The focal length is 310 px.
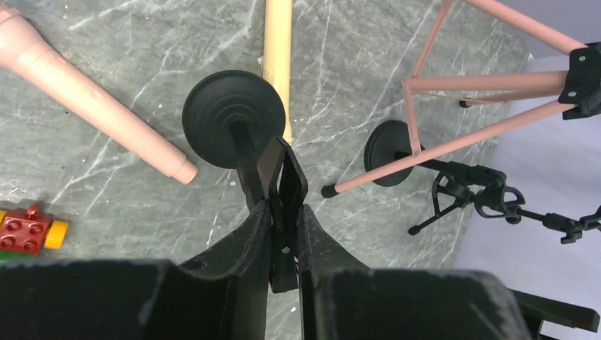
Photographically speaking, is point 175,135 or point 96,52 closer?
point 96,52

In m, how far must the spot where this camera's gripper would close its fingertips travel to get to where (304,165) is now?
0.30

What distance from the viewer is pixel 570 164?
621 millimetres

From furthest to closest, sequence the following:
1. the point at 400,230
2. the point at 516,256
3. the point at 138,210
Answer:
1. the point at 516,256
2. the point at 400,230
3. the point at 138,210

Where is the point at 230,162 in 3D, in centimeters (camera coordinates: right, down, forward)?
(-7.5, -1.0, 33.1)

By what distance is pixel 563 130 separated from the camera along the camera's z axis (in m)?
0.64

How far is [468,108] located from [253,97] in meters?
0.50

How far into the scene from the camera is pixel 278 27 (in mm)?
358

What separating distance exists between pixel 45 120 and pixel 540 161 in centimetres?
86.1

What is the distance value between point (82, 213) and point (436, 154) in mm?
404

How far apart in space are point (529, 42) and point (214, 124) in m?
0.74

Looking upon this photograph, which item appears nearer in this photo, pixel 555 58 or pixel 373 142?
pixel 373 142

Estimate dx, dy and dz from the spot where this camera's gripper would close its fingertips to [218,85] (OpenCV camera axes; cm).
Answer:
(-7.4, -10.3, 15.1)

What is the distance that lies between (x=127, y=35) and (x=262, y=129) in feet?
0.55

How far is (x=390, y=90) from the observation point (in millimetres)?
505

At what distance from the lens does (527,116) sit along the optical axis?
12.14 inches

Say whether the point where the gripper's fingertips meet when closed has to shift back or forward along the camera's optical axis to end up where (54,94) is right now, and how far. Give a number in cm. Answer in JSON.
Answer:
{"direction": "forward", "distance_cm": 11.7}

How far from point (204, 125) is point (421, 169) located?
1.431 feet

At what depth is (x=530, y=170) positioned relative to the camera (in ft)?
2.22

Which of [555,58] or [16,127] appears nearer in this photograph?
[16,127]

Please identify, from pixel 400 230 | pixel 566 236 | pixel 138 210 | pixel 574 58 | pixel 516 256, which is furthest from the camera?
pixel 516 256

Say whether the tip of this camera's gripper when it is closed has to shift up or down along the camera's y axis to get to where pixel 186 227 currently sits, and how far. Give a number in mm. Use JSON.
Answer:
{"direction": "down", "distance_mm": 53}

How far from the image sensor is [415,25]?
1.648ft

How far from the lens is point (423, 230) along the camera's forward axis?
0.64 metres

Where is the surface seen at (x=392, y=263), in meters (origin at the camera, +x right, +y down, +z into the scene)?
(0.185, 0.181, 0.605)

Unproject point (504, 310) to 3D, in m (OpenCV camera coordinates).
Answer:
(0.021, 0.014, 0.031)

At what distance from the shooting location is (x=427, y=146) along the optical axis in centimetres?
58.4
